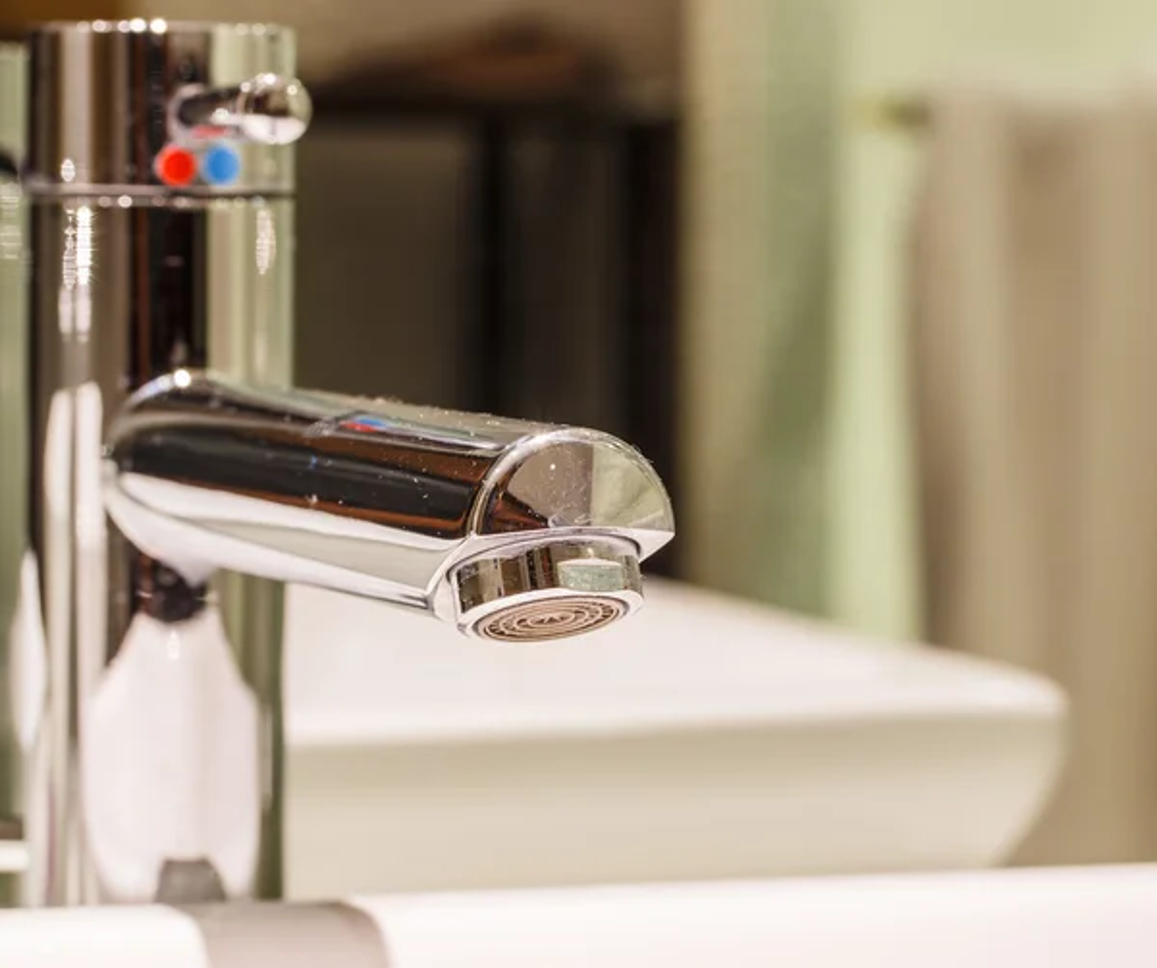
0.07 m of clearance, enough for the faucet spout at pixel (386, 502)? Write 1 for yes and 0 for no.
1

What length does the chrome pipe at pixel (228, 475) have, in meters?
About 0.15 m.

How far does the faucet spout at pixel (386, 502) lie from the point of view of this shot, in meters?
About 0.44 m.

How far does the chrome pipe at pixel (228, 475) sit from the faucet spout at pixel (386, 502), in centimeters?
About 4 cm.

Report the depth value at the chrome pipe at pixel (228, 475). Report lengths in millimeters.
About 471 mm.

